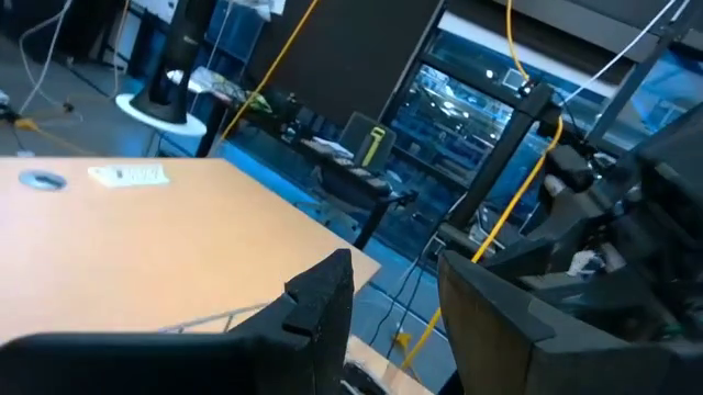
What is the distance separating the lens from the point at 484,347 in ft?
0.24

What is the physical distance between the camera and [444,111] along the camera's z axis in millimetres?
3317

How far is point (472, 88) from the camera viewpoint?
320.4 centimetres

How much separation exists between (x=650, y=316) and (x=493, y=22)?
3.26 m

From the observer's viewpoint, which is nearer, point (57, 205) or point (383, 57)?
point (57, 205)

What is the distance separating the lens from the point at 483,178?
34.31 inches

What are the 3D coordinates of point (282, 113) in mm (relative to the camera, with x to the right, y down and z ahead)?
(-422, -516, 2094)

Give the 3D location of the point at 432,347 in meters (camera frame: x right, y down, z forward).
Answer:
(0.491, 0.924, 2.239)

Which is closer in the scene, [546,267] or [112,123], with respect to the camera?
[546,267]

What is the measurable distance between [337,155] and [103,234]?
1370mm

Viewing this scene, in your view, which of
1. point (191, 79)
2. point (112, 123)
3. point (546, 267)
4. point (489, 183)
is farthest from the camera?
point (112, 123)

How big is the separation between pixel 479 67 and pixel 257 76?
2.07m

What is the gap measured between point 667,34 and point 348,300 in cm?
349.0

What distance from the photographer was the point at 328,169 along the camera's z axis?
1.81 meters

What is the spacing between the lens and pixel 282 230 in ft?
3.33

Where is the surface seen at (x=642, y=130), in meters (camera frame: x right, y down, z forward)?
(2.381, -0.590, 2.914)

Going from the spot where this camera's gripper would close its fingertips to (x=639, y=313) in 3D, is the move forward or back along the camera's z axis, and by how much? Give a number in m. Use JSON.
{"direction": "forward", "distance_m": 0.076}

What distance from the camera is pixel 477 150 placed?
3.29 m

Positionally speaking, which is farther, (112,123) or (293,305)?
(112,123)

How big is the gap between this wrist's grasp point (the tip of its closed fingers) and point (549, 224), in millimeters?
173

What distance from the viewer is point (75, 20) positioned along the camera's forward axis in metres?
2.97

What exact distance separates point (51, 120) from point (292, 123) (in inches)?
63.60

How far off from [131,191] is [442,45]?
9.745 feet

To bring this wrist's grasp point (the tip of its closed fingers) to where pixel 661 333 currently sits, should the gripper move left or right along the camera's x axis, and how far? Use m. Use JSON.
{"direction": "right", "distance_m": 0.148}

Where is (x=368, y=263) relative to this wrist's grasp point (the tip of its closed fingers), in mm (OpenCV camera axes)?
(34, 179, 1015)

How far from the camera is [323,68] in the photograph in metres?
3.32

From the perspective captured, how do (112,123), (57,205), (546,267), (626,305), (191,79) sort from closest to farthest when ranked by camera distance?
(626,305)
(546,267)
(57,205)
(191,79)
(112,123)
